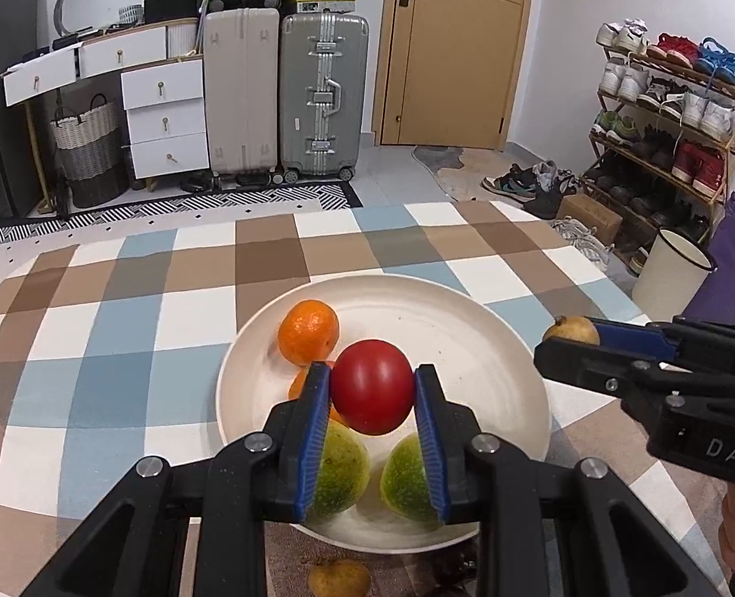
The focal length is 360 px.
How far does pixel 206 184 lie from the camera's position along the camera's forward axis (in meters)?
1.391

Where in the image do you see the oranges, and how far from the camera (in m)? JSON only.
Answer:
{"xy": [308, 330], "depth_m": 0.211}

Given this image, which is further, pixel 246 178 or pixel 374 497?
pixel 246 178

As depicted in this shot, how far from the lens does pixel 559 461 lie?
7.47 inches

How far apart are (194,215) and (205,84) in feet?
1.688

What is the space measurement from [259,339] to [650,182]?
1.637 meters

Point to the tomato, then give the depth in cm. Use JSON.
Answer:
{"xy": [371, 394], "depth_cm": 10.9}

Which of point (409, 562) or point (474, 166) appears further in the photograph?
point (474, 166)

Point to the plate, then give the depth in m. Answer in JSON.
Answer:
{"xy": [477, 335], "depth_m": 0.254}

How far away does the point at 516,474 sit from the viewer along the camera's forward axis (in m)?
0.068

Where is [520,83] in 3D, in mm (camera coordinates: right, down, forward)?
(993, -1378, 1898)

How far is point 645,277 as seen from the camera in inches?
37.36

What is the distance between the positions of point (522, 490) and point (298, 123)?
58.69 inches

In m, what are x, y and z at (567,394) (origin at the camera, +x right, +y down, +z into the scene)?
(0.145, 0.072, 0.230)

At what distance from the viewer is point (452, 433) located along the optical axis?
0.086 meters

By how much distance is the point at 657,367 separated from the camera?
0.097 m

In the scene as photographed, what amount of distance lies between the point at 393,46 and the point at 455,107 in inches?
21.92

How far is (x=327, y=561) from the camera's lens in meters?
0.130

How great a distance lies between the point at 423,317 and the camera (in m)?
0.272
